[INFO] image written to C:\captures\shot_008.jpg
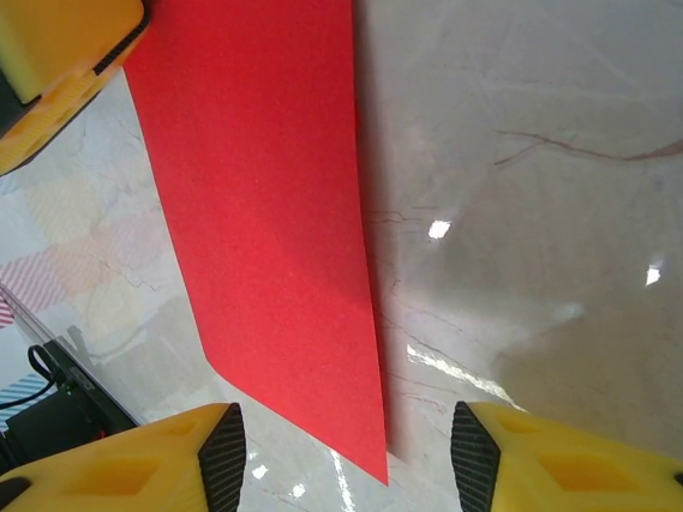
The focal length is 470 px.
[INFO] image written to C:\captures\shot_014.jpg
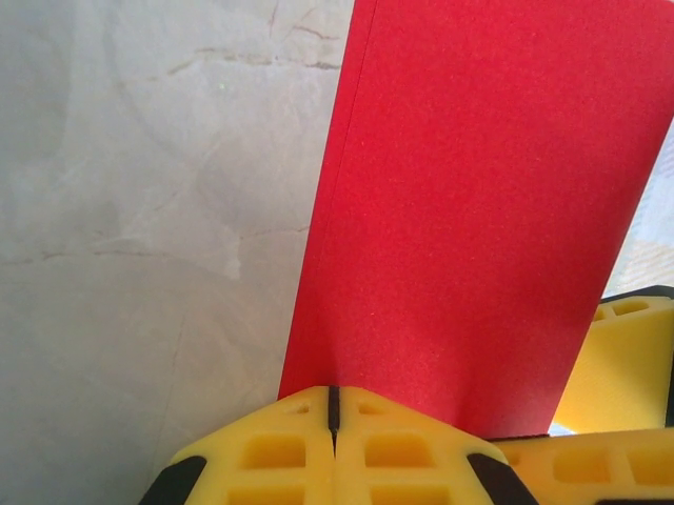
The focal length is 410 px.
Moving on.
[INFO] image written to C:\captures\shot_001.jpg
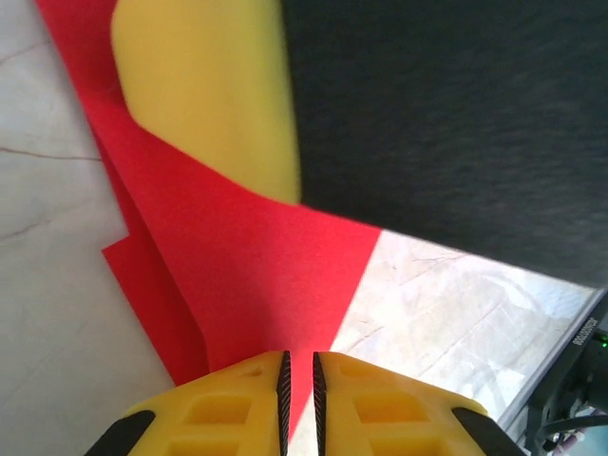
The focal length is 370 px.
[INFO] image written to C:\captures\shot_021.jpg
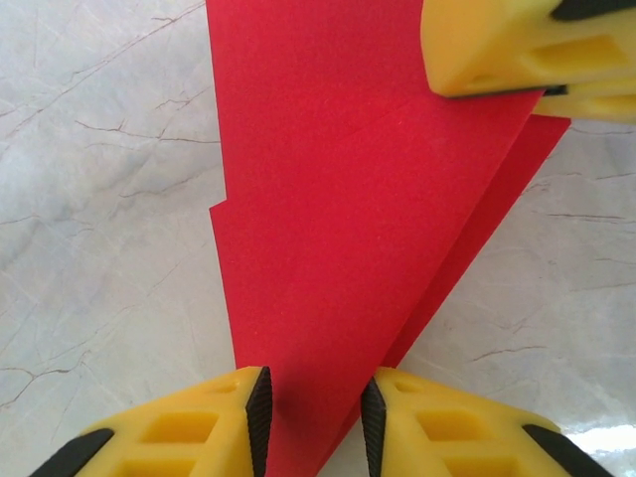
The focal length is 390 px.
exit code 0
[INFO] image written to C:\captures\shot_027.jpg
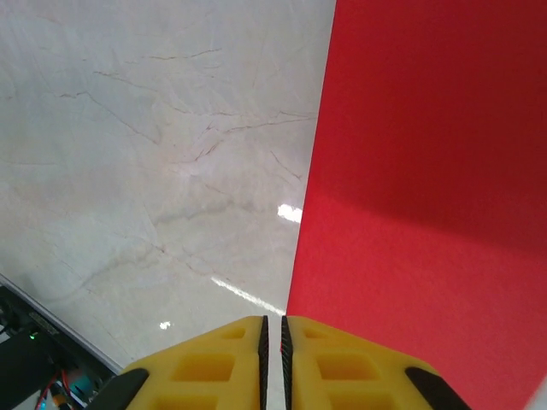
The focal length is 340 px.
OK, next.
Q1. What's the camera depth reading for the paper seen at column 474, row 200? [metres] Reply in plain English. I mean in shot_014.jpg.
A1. That's 0.090 m.

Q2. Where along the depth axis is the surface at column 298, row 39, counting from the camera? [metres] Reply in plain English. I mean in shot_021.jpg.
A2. Maybe 0.112 m.

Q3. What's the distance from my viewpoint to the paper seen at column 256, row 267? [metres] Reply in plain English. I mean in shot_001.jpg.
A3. 0.091 m.

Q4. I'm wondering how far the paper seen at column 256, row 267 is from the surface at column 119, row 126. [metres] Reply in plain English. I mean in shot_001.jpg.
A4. Roughly 0.043 m.

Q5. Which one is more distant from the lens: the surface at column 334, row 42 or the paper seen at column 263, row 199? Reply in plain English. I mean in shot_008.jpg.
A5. The paper seen at column 263, row 199 is deeper.

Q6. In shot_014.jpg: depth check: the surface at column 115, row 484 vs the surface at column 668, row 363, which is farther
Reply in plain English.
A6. The surface at column 668, row 363, by depth.

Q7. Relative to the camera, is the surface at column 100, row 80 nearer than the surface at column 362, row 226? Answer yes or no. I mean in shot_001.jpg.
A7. Yes.

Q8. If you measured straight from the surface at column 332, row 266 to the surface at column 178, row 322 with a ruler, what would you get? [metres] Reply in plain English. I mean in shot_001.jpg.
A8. About 0.046 m.

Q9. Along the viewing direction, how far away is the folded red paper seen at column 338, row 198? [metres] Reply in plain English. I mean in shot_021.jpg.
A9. The camera is 0.101 m from the folded red paper seen at column 338, row 198.

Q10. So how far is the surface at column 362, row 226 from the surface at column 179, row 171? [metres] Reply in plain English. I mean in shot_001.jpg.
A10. roughly 0.058 m

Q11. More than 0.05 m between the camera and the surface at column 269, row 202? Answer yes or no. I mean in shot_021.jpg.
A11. Yes.

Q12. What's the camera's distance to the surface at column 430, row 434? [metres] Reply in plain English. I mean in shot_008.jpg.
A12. I'd estimate 0.117 m.

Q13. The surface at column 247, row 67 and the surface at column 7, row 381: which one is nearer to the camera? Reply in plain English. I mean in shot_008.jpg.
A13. Closer: the surface at column 247, row 67

